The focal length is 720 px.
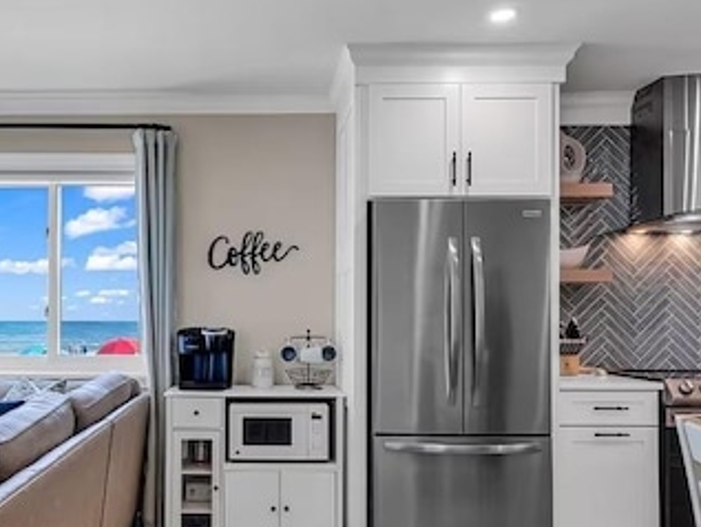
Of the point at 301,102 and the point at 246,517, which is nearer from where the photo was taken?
the point at 246,517

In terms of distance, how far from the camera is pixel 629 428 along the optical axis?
11.8 feet

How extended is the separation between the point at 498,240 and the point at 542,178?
383mm

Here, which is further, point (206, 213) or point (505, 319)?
point (206, 213)

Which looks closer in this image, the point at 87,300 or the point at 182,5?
the point at 182,5

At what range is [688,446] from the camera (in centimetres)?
146

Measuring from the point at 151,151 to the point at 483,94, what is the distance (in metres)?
1.74

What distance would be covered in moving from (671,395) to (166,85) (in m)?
2.94

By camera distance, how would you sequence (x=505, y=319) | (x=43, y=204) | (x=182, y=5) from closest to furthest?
1. (x=182, y=5)
2. (x=505, y=319)
3. (x=43, y=204)

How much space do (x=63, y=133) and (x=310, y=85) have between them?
1434mm

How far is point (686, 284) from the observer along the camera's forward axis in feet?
14.2

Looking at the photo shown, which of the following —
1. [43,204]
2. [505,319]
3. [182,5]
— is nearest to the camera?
[182,5]

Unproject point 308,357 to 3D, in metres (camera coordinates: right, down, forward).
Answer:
(-0.24, 0.51, 3.86)

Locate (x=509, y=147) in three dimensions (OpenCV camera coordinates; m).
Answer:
(0.72, -0.53, 3.56)

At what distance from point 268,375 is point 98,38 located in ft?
6.17

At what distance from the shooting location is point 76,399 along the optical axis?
8.75ft

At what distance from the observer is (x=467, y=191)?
3509mm

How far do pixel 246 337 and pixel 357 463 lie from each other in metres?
1.04

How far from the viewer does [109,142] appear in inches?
158

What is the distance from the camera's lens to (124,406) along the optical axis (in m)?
3.23

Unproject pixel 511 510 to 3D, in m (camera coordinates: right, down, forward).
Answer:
(0.72, 1.13, 3.35)

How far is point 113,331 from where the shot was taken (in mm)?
4087

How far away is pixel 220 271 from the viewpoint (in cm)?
404
